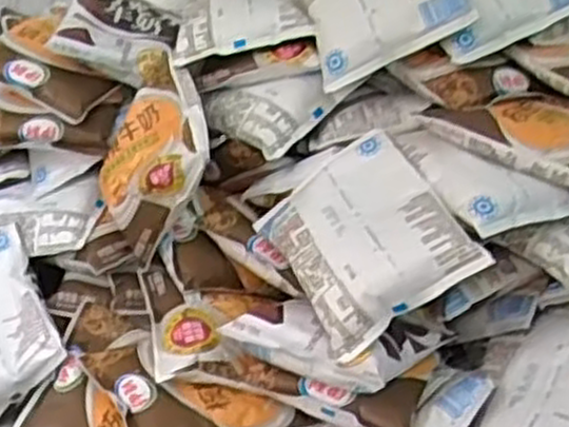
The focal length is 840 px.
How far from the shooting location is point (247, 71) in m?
0.554

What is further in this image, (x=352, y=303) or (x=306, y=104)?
(x=306, y=104)

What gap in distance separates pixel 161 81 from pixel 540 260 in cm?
25.9

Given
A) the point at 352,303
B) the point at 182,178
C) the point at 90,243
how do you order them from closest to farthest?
the point at 352,303 < the point at 182,178 < the point at 90,243

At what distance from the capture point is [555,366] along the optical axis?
464mm

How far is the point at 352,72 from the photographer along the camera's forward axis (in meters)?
0.517

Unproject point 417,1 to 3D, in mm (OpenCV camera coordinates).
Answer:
(80, -127, 508)

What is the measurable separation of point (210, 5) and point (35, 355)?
26.2 centimetres

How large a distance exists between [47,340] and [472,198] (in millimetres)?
258

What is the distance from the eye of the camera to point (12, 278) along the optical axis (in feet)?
1.770

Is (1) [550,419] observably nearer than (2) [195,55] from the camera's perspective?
Yes

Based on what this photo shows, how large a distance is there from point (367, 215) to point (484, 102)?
10.5 cm

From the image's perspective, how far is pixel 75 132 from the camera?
1.827ft

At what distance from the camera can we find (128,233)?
20.75 inches

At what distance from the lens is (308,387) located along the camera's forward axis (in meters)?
0.461

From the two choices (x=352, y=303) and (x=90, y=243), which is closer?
(x=352, y=303)

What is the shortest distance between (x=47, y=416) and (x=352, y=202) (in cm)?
21.4

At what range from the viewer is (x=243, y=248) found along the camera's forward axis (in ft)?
1.693

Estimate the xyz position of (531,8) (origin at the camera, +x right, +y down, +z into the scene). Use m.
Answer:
(0.149, -0.124, 0.516)

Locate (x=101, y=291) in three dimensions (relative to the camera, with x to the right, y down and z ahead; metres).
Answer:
(-0.120, 0.051, 0.546)

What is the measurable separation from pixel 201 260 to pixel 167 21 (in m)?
0.205

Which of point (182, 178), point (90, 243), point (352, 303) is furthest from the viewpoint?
point (90, 243)

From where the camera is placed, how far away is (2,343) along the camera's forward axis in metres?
0.512
